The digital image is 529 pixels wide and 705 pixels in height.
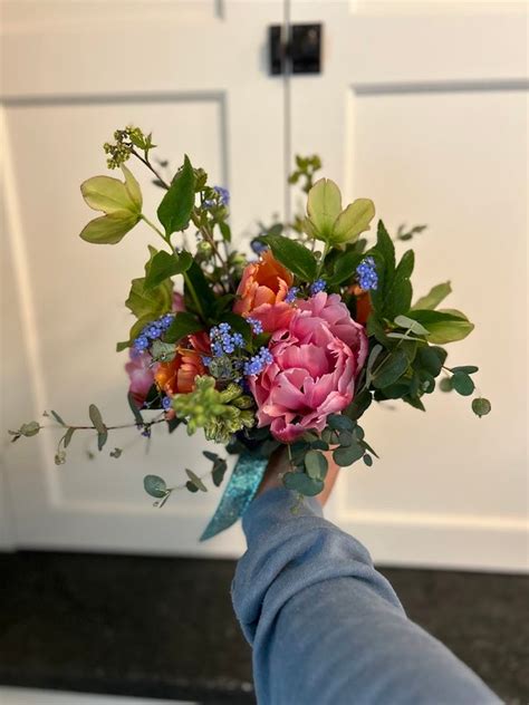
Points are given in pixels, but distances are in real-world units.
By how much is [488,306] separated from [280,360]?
50cm

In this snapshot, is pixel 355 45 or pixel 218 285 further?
pixel 355 45

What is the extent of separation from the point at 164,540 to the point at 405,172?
709mm

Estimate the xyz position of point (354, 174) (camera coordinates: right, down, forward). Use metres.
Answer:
(0.12, -0.24, 0.87)

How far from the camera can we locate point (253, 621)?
0.53 meters

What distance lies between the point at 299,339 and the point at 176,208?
14cm

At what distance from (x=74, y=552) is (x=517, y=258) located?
88 cm

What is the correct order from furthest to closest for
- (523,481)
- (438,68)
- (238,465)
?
(523,481)
(438,68)
(238,465)

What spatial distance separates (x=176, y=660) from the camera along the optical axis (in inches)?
37.3

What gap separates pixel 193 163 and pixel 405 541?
665 mm

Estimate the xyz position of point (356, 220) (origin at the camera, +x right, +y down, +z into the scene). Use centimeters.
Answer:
(8, -11, 53)

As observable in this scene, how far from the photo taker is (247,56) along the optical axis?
837mm

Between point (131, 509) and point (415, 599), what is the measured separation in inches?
19.0

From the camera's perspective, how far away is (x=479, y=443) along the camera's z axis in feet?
3.14

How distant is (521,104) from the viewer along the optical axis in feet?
2.69

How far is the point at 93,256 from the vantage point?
37.1 inches

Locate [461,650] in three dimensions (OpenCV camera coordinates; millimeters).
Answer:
(283, 430, 935)

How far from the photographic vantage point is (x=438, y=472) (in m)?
0.99

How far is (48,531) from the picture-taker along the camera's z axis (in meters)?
1.14

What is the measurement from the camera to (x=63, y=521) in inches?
44.2

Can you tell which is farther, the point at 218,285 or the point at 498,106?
the point at 498,106

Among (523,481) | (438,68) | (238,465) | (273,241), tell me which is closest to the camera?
(273,241)

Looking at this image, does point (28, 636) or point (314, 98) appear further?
point (28, 636)
